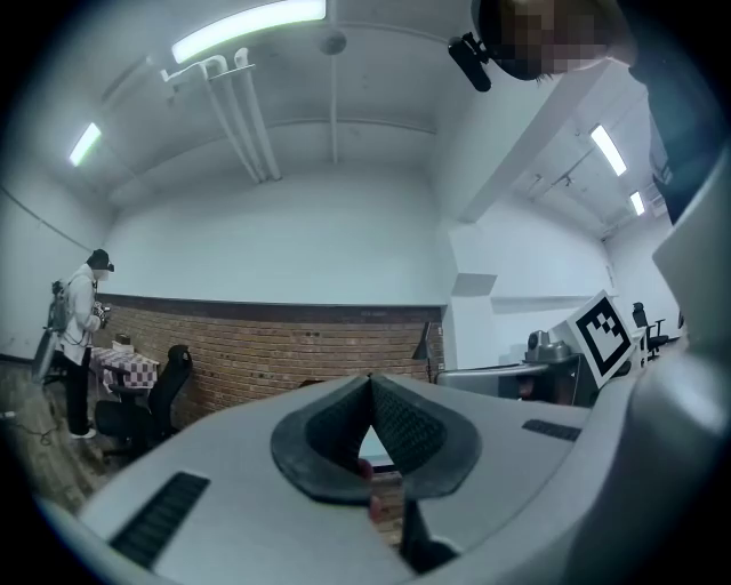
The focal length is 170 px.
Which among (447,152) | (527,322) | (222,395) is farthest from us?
(527,322)

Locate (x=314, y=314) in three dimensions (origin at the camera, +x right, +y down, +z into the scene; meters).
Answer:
(-0.426, 0.201, 1.367)

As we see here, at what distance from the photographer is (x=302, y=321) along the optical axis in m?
1.34

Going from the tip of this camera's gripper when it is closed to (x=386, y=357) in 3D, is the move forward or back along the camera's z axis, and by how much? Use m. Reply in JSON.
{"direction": "forward", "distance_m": 1.215}

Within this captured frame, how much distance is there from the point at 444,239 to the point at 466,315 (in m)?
0.65

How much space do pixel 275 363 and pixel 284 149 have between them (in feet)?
7.11

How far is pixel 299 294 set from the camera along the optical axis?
4.156 feet

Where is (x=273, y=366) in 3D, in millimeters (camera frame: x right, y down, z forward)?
(-745, 608, 1220)

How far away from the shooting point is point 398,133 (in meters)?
1.42

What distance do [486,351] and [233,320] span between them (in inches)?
83.97

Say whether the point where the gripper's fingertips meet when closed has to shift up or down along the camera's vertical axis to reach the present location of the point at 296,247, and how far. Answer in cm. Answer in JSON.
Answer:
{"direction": "up", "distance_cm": 41.2}

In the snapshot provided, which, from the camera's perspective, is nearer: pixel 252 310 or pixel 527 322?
pixel 252 310

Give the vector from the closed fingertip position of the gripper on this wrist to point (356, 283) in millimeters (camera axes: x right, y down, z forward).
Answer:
(-86, -102, 1218)

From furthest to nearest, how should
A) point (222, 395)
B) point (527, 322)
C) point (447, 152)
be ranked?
point (527, 322), point (447, 152), point (222, 395)

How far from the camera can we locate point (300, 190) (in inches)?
60.71

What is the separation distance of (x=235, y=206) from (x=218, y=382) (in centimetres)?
170.0

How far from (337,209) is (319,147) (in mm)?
842

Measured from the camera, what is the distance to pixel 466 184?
1152 mm

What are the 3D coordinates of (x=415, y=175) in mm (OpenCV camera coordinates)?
(553, -1321, 1741)

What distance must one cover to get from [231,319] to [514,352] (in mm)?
2639

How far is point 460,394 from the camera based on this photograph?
0.07 m

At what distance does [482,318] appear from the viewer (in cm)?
127.1

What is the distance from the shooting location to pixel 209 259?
126.5 cm

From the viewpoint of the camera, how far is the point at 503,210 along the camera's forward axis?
5.689 ft

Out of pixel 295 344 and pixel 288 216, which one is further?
pixel 288 216

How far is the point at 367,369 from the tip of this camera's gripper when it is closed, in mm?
1305
